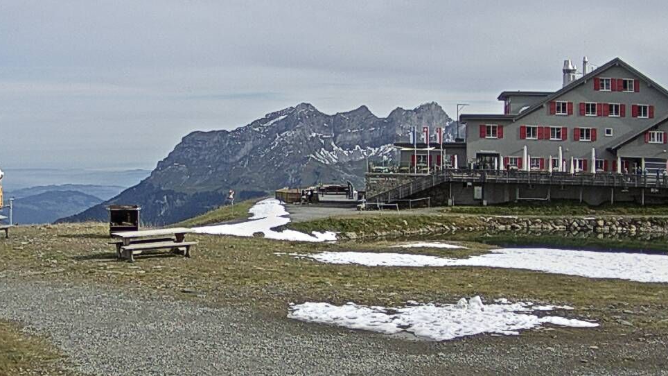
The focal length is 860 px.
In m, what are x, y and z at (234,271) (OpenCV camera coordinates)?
(-2.81, 2.36, 23.97)

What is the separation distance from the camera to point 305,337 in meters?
15.5

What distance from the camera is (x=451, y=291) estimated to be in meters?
21.8

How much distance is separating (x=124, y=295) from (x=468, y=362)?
8946 millimetres

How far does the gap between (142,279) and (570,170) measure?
55.5m

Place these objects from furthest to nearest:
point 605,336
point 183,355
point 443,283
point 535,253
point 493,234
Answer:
point 493,234
point 535,253
point 443,283
point 605,336
point 183,355

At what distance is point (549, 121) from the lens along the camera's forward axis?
7296 centimetres

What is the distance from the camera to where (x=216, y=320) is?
662 inches

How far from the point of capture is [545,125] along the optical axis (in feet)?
239

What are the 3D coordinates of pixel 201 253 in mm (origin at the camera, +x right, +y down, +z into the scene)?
(-4374, 2170, 28001)

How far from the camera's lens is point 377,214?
4669 centimetres

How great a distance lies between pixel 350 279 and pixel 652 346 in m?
9.42

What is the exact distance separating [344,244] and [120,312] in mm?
18942

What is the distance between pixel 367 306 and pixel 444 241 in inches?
852

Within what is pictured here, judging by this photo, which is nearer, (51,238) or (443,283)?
(443,283)

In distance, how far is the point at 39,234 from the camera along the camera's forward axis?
32.8 metres

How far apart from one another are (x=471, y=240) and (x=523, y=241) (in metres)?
2.59

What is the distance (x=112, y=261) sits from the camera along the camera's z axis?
25267 mm

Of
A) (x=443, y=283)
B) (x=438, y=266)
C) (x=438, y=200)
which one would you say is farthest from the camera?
(x=438, y=200)

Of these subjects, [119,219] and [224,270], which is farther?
[119,219]

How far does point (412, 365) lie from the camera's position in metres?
13.5

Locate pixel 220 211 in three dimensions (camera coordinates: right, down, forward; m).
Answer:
(-7.44, 1.53, 55.71)

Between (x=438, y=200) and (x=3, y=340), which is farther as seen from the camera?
(x=438, y=200)
